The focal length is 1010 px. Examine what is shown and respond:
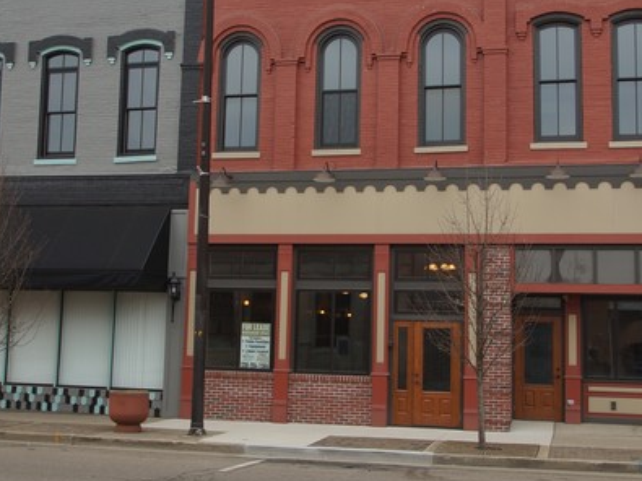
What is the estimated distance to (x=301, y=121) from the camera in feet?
65.1

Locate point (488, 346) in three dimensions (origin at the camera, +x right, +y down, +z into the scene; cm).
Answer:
(282, 178, 1709)

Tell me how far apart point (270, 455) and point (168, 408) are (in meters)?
4.60

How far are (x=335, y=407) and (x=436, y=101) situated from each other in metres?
6.11

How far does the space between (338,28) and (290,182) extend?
327 cm

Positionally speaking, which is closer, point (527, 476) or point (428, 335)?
point (527, 476)

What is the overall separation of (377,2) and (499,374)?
7.53 meters

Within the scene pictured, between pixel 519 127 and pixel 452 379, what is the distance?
190 inches

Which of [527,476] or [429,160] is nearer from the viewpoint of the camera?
[527,476]

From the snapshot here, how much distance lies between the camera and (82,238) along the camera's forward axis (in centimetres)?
1984

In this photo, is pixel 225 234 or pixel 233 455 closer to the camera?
pixel 233 455

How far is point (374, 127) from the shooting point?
19409 mm

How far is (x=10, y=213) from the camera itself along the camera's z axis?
65.2 ft

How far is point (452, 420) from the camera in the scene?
18.4 m

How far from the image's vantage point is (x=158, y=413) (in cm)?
1986

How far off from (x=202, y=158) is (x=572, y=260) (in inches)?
271

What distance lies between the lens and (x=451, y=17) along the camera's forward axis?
19199 mm

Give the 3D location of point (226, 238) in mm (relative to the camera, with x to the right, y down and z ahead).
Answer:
(-1851, -59, 19796)

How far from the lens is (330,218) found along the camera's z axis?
63.1ft

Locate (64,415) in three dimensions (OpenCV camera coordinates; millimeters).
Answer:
(-5084, 3441, 20198)

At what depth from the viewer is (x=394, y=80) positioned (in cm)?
1930
